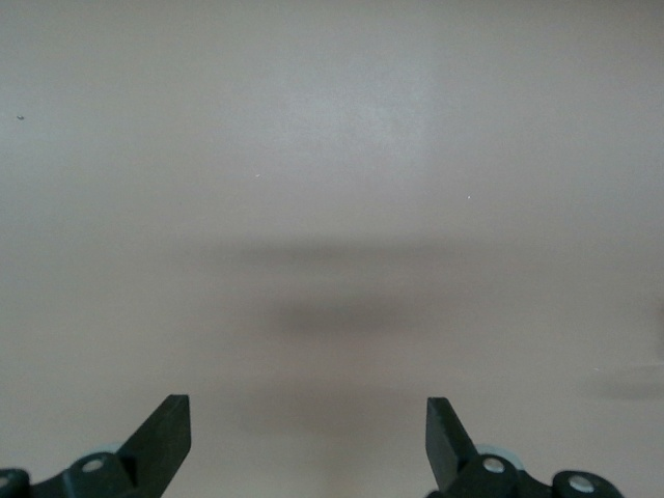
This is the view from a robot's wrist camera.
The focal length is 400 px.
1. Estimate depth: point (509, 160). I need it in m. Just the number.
0.507
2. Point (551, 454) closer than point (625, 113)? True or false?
false
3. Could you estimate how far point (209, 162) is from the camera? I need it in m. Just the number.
0.519
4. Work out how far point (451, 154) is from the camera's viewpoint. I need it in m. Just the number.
0.508
